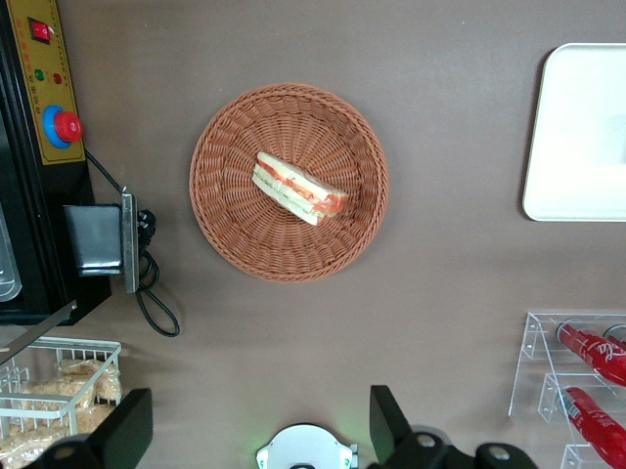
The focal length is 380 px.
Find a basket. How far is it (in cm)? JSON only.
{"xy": [234, 240], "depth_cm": 60.0}
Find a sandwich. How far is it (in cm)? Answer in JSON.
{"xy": [298, 188], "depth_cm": 53.1}
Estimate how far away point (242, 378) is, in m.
0.704
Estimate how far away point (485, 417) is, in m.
0.722
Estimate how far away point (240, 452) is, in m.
0.747
